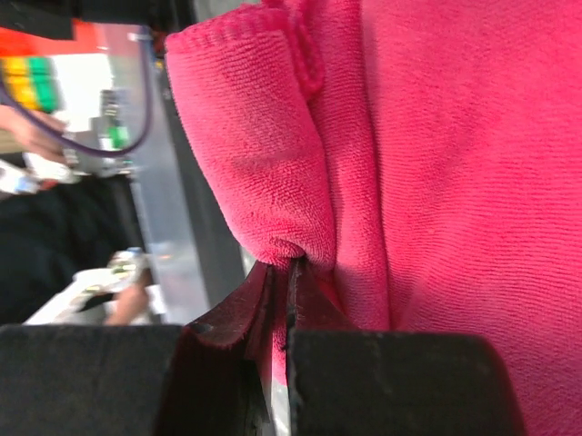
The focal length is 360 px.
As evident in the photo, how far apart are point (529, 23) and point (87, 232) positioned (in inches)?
42.46

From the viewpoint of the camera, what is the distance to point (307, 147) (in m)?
0.12

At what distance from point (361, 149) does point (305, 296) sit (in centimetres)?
5.1

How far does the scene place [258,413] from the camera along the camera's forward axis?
71 mm

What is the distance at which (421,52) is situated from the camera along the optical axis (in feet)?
0.31

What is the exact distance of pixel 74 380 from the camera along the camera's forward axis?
31 mm

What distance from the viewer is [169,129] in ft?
1.19

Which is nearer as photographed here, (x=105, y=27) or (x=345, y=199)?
(x=345, y=199)

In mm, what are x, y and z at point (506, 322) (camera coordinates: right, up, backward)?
(54, -27, -91)

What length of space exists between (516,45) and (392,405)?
81 millimetres

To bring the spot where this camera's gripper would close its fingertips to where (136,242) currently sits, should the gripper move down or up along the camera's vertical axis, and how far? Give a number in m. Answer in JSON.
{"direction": "down", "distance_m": 0.056}

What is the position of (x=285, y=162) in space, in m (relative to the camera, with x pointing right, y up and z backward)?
(-0.004, 0.017, -0.114)

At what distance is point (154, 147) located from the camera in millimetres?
455

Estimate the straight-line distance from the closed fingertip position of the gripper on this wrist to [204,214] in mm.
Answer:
193

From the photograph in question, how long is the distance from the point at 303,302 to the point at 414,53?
73mm

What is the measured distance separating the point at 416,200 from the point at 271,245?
0.166ft

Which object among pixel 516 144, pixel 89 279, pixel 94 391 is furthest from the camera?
pixel 89 279

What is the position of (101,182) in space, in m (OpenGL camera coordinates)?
(-0.541, 0.094, -0.975)

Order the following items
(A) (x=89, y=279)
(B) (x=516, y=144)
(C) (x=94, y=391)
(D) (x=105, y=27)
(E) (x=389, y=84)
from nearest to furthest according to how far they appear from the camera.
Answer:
(C) (x=94, y=391), (B) (x=516, y=144), (E) (x=389, y=84), (D) (x=105, y=27), (A) (x=89, y=279)

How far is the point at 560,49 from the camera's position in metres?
0.07

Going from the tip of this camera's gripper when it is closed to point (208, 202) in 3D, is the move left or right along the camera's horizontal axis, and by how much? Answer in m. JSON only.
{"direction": "left", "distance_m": 0.071}

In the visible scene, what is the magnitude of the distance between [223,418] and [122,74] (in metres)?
0.63

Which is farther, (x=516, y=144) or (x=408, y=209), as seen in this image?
(x=408, y=209)

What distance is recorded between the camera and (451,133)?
0.09 m

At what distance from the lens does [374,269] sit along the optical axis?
0.12 meters

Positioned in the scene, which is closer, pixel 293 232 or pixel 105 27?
pixel 293 232

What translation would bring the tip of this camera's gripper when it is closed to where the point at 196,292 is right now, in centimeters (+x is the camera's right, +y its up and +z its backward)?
(-11.6, -7.3, -27.6)
